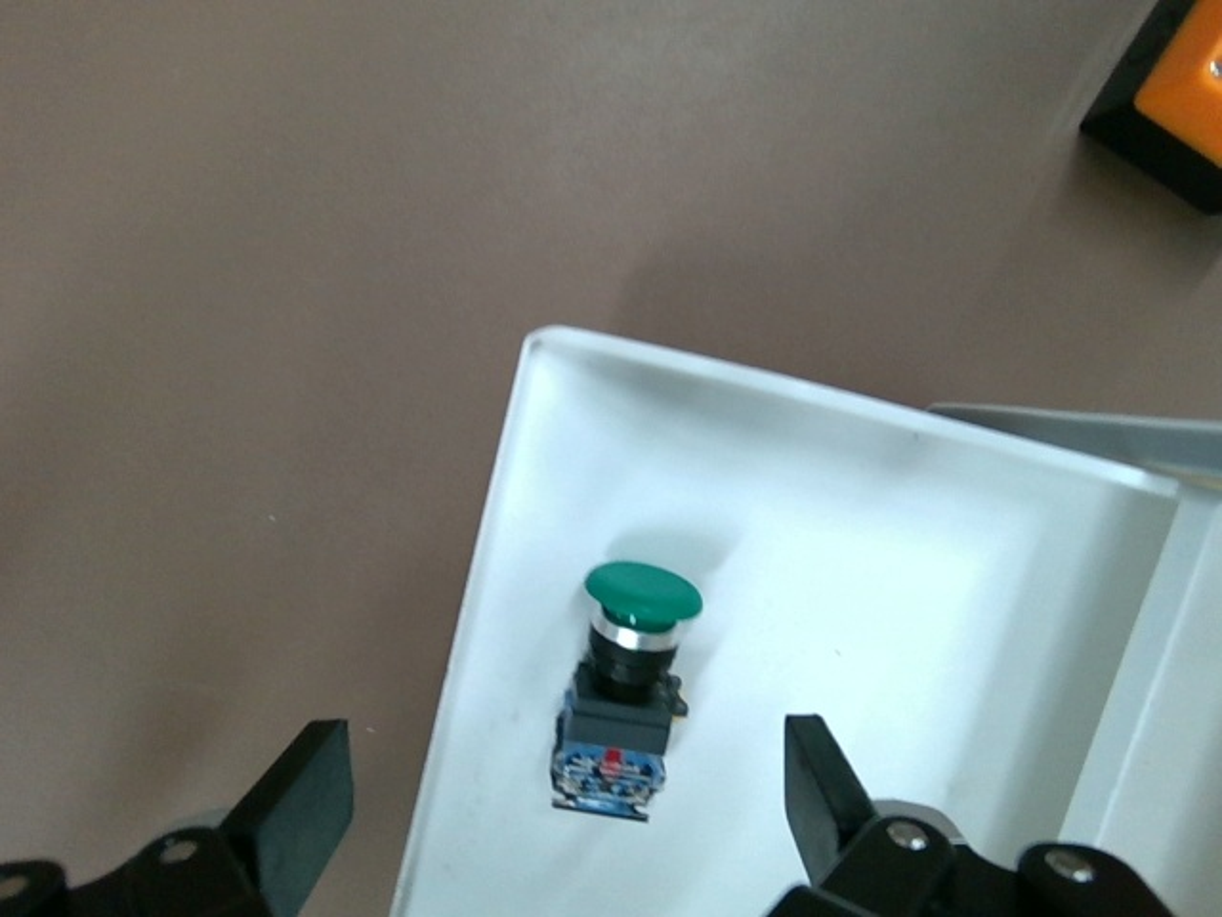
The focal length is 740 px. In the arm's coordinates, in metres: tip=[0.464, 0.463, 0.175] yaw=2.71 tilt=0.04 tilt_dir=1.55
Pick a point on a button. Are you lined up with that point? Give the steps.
Button: pixel (627, 688)
Going straight down, the gripper lands at: (576, 596)
Offset right in the picture ≈ 0.016 m
Offset up in the picture ≈ -0.023 m
Picture right, in the arm's axes = (cos(yaw), sin(yaw)) = (cos(2.71), sin(2.71)) = (-0.908, 0.418)
Picture up, in the arm's axes = (-sin(yaw), cos(yaw)) = (-0.418, -0.908)
Move = offset right × picture right + offset up × picture up = 0.016 × (-0.908, 0.418) + (-0.023) × (-0.418, -0.908) = (-0.005, 0.028) m
Target = tip + move = (0.464, 0.463) + (-0.005, 0.028) = (0.459, 0.491) m
Distance to move = √((-0.005)² + 0.028²) = 0.028 m
Lined up (within 0.02 m)? 0.028 ≥ 0.02, so no
